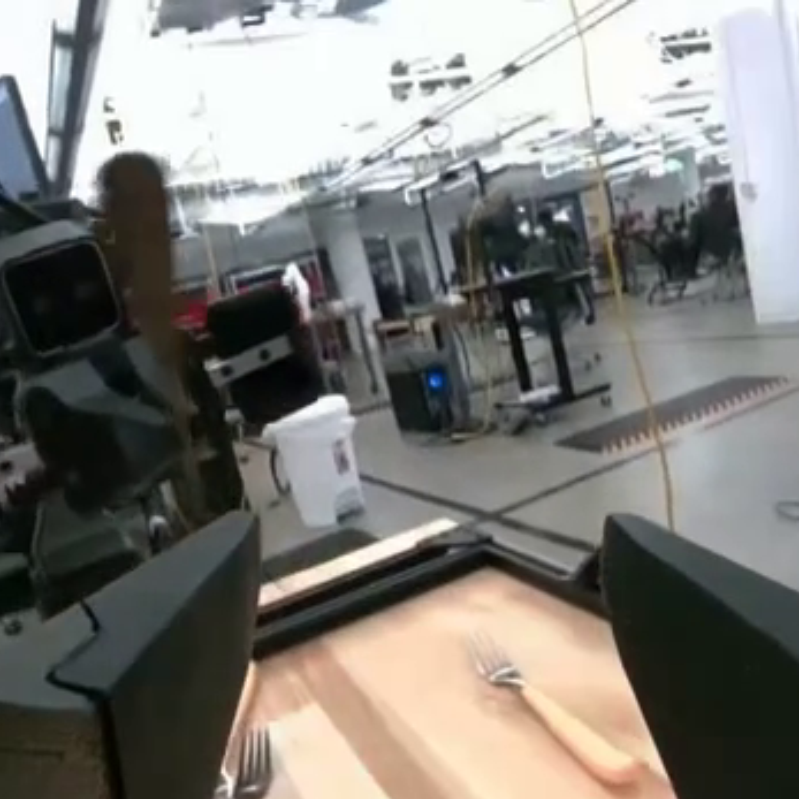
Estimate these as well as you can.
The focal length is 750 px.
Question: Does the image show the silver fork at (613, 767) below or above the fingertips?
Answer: Below

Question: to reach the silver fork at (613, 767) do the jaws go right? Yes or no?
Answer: Yes

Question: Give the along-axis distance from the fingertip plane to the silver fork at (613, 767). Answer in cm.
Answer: 22 cm

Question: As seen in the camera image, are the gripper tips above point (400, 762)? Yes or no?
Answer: Yes

